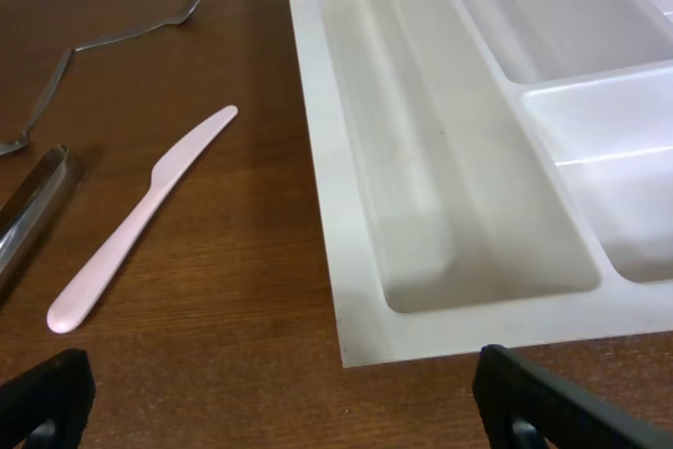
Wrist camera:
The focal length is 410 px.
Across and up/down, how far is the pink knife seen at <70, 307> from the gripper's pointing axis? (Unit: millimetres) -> 116 mm left, 62 mm down
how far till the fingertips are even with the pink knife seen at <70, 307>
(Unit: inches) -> 4.1 in
